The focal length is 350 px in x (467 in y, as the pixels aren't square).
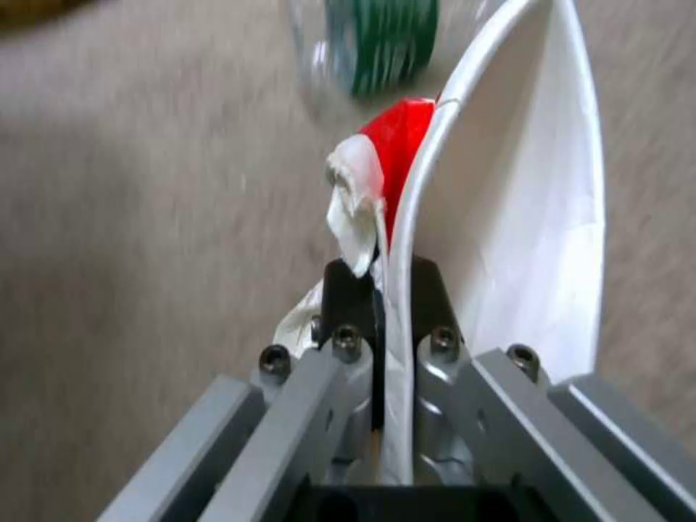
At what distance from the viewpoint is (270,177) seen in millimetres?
191

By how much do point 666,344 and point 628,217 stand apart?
51mm

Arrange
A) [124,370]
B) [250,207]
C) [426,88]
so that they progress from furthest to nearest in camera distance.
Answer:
[426,88], [250,207], [124,370]

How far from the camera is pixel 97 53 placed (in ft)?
0.85

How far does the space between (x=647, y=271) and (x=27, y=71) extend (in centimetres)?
39.1

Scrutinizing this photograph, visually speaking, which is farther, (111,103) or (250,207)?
(111,103)

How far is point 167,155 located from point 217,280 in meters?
0.08

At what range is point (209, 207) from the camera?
18.3cm

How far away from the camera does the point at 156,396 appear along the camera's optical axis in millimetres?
139

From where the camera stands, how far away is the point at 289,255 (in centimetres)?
16.6

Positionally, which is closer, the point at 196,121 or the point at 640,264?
the point at 640,264

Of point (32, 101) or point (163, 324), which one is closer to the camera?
point (163, 324)

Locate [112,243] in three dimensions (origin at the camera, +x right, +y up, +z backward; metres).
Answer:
(-0.118, 0.008, -0.175)

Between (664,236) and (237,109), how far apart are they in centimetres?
23.1

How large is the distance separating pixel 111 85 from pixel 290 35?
126 mm

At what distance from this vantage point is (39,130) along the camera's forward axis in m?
0.22

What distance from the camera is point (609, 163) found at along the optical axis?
185mm

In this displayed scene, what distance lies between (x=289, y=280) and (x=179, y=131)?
0.372 ft

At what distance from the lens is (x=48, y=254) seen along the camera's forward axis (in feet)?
0.57

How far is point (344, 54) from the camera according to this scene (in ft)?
0.63

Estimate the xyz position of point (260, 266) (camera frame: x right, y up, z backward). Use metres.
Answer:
(-0.041, -0.001, -0.164)

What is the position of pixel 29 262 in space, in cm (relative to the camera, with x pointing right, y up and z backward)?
(-15.9, 0.0, -17.3)

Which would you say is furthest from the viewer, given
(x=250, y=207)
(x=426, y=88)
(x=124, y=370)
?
(x=426, y=88)
